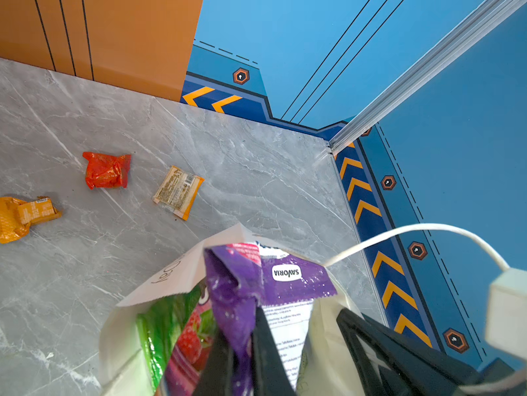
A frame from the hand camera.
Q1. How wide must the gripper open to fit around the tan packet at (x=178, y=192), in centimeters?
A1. 7.4 centimeters.

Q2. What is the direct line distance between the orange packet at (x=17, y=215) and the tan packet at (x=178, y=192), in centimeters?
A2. 25.3 centimeters.

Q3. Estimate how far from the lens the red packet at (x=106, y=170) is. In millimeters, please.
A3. 412 millimeters.

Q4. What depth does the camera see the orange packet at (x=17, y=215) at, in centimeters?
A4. 34.7 centimeters.

